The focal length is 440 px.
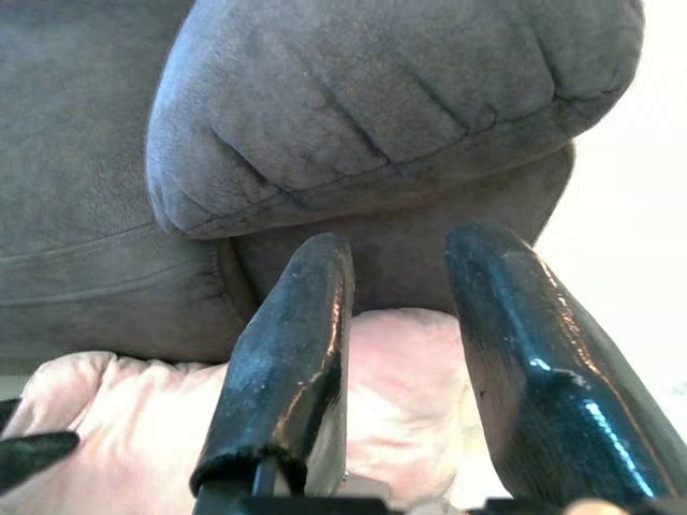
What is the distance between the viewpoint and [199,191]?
215 mm

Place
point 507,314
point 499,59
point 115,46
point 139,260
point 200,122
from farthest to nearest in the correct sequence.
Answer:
point 115,46
point 139,260
point 200,122
point 499,59
point 507,314

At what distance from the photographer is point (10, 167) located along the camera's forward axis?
309mm

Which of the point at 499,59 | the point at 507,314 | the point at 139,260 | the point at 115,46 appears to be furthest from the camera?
the point at 115,46

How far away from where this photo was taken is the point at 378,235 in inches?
11.67

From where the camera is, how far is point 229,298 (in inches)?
13.11

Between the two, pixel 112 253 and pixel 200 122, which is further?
pixel 112 253

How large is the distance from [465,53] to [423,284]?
204mm

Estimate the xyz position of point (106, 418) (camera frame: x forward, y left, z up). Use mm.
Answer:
(335, 187, -136)

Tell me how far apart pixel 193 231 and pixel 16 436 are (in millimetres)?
234

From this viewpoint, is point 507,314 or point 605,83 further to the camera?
point 605,83

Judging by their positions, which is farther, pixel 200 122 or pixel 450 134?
pixel 200 122

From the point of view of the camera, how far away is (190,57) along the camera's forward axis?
0.215 metres

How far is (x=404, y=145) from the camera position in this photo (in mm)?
184

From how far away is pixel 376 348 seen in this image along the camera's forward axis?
347 mm

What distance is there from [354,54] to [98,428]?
0.335 metres

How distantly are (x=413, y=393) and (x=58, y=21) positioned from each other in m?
0.444

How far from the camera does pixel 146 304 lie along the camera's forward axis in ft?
1.043

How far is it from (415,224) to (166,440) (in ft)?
0.835

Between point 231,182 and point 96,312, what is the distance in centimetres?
19.9

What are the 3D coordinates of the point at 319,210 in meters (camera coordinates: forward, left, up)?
(0.216, 0.013, 0.018)

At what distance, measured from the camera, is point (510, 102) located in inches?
6.90

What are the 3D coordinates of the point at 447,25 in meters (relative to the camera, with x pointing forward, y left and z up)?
(0.167, -0.040, 0.086)
